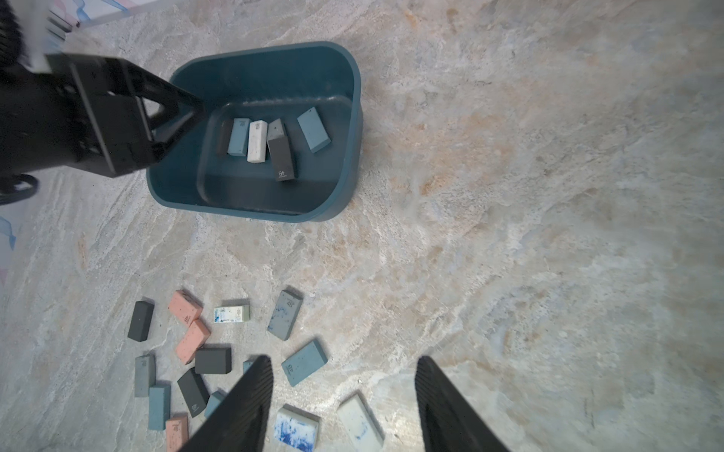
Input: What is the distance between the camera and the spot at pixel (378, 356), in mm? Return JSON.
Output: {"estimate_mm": 248}
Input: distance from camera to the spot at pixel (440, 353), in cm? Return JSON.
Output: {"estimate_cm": 23.2}
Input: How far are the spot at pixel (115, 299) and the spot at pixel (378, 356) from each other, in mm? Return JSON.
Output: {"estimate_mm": 385}
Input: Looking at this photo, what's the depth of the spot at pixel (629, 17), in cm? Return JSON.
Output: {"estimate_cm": 22.6}
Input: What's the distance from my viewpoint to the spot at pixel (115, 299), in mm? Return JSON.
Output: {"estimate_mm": 368}
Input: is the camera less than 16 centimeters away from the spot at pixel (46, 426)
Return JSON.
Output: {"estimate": false}
